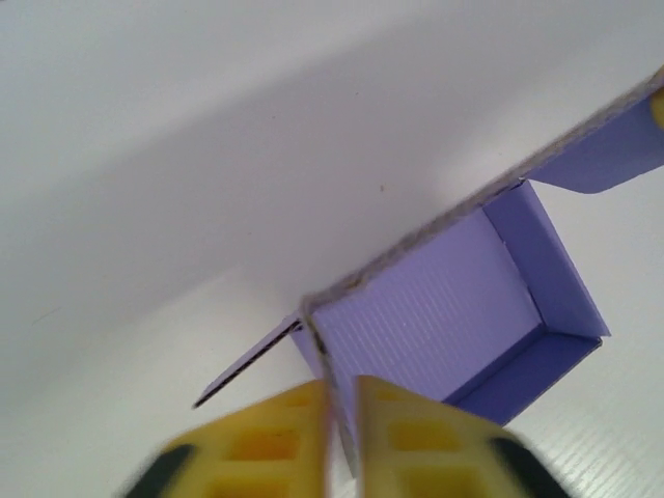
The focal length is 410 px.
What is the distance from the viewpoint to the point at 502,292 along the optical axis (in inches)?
11.15

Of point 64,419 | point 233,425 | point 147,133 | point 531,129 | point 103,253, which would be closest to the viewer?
point 233,425

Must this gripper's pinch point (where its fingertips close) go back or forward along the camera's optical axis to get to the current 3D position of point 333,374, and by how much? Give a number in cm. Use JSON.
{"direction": "forward", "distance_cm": 16.0}

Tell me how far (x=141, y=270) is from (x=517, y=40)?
1.201ft

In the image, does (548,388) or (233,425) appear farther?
(548,388)

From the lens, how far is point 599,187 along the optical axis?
0.318 metres

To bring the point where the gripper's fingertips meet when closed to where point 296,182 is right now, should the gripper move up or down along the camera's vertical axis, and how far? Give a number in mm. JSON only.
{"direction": "up", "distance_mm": 83}

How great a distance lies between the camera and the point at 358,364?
0.257 m

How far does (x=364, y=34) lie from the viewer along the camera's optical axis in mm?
346

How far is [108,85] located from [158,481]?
1.073 ft

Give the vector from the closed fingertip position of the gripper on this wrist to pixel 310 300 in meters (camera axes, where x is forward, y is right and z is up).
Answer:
(0.174, -0.014, 0.001)

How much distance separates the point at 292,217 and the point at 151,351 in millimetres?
124

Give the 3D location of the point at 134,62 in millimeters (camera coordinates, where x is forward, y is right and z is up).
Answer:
(314, -151, 145)

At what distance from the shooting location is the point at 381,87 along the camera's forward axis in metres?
0.330

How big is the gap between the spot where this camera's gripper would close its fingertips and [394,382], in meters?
0.175

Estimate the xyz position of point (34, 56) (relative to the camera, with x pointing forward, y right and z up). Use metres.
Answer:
(0.307, -0.224, 0.146)

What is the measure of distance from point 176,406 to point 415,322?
157mm

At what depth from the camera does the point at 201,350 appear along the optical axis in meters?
0.251

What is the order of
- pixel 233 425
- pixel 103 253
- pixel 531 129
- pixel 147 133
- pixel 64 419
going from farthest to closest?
1. pixel 531 129
2. pixel 147 133
3. pixel 103 253
4. pixel 64 419
5. pixel 233 425

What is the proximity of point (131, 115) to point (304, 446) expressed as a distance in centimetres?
30.3

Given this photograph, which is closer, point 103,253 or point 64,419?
point 64,419

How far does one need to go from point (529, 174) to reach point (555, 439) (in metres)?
0.187

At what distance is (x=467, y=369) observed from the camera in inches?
10.39

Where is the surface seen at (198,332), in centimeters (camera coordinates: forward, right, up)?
(25.4, -8.1, -5.2)

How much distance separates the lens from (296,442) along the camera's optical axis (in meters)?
0.071

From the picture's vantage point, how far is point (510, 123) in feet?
1.085

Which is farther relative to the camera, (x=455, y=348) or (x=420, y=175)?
(x=420, y=175)
